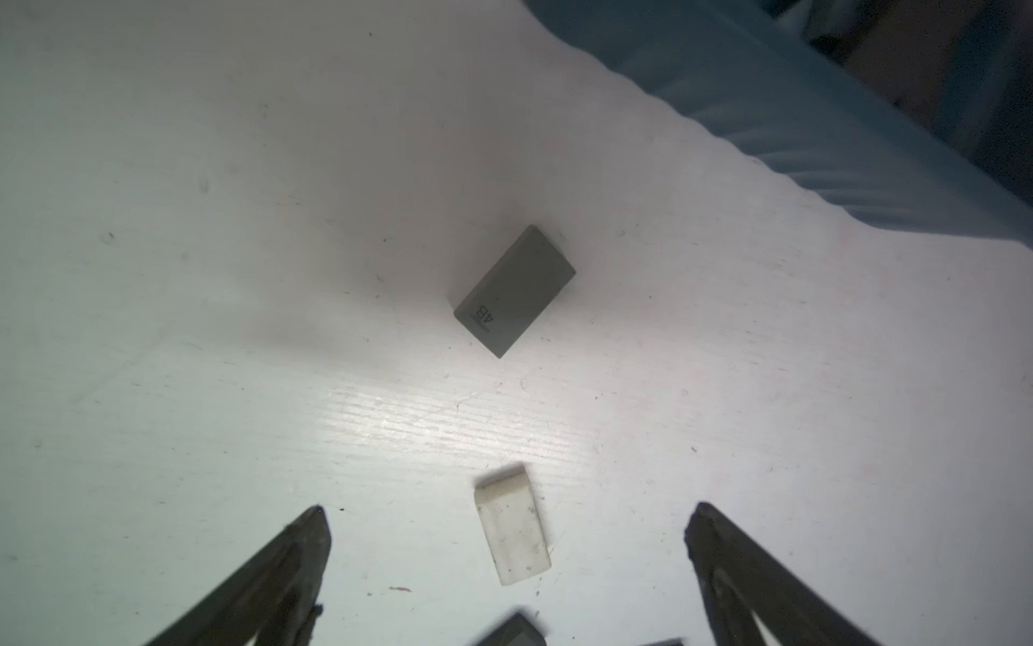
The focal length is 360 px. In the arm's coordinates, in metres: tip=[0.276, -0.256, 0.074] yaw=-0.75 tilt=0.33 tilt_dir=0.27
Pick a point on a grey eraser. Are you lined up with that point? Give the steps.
Grey eraser: pixel (514, 292)
Going straight down, the gripper lands at: (485, 415)
Gap right in the image ≈ 0.011 m
Gap up in the image ≈ 0.051 m
Image right, in the arm's axes = (cos(yaw), sin(yaw)) = (cos(-0.75), sin(-0.75)) = (0.732, -0.682)
Image up, in the arm's axes = (-sin(yaw), cos(yaw)) = (0.682, 0.732)
Move = gap right * image right + gap up * image up = 0.011 * (0.732, -0.682) + 0.051 * (0.682, 0.732) = (0.043, 0.030) m
Target = tip + move = (0.276, -0.256) + (0.043, 0.030) = (0.319, -0.226) m
Distance to move = sqrt(0.043^2 + 0.030^2) = 0.052 m
Lined up (within 0.02 m)? 0.052 >= 0.02, so no
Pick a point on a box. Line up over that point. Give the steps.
Box: pixel (811, 129)
Going straight down, the gripper lands at: (485, 415)
Gap right in the image ≈ 0.088 m
Gap up in the image ≈ 0.097 m
Image right, in the arm's axes = (cos(yaw), sin(yaw)) = (cos(-0.75), sin(-0.75)) = (0.732, -0.682)
Image up, in the arm's axes = (-sin(yaw), cos(yaw)) = (0.682, 0.732)
Move = gap right * image right + gap up * image up = 0.088 * (0.732, -0.682) + 0.097 * (0.682, 0.732) = (0.131, 0.011) m
Target = tip + move = (0.276, -0.256) + (0.131, 0.011) = (0.407, -0.245) m
Distance to move = sqrt(0.131^2 + 0.011^2) = 0.131 m
Already lined up (within 0.02 m)? 0.131 >= 0.02, so no
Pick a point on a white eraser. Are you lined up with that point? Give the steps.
White eraser: pixel (514, 527)
Going straight down, the gripper lands at: (485, 415)
Gap right in the image ≈ 0.011 m
Gap up in the image ≈ -0.046 m
Image right, in the arm's axes = (cos(yaw), sin(yaw)) = (cos(-0.75), sin(-0.75)) = (0.732, -0.682)
Image up, in the arm's axes = (-sin(yaw), cos(yaw)) = (0.682, 0.732)
Move = gap right * image right + gap up * image up = 0.011 * (0.732, -0.682) + (-0.046) * (0.682, 0.732) = (-0.023, -0.041) m
Target = tip + move = (0.276, -0.256) + (-0.023, -0.041) = (0.253, -0.297) m
Distance to move = sqrt((-0.023)^2 + (-0.041)^2) = 0.047 m
Lined up (within 0.02 m)? 0.047 >= 0.02, so no
